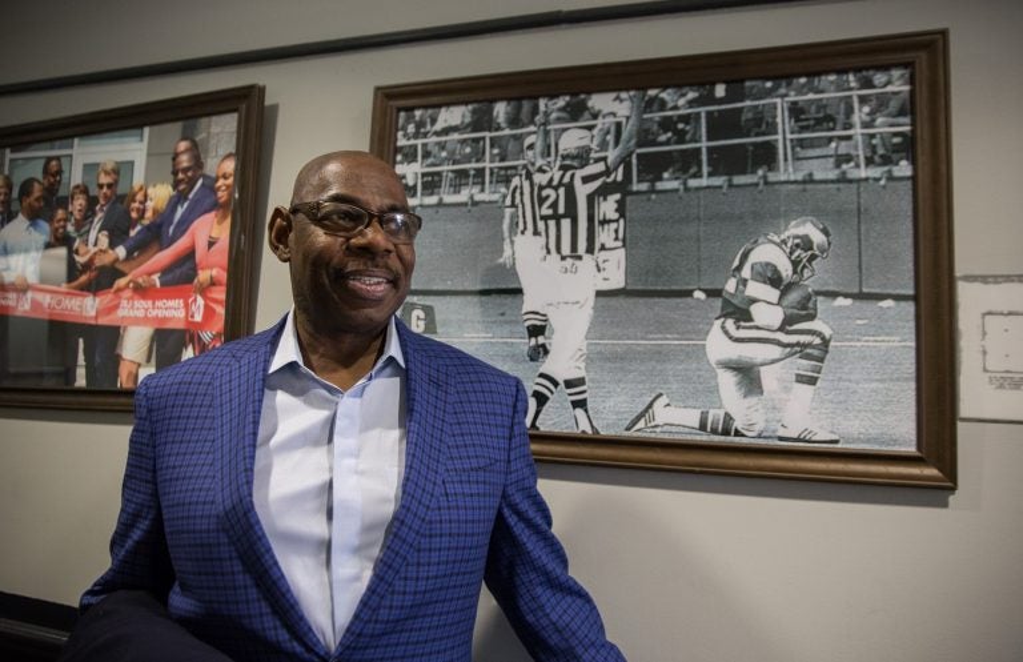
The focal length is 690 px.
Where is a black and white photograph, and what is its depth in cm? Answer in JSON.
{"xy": [682, 245], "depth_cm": 96.9}
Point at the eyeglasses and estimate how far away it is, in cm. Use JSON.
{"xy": [358, 220], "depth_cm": 77.3}
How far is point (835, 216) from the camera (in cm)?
92.0
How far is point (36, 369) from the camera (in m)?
1.28
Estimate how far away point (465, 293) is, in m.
1.06
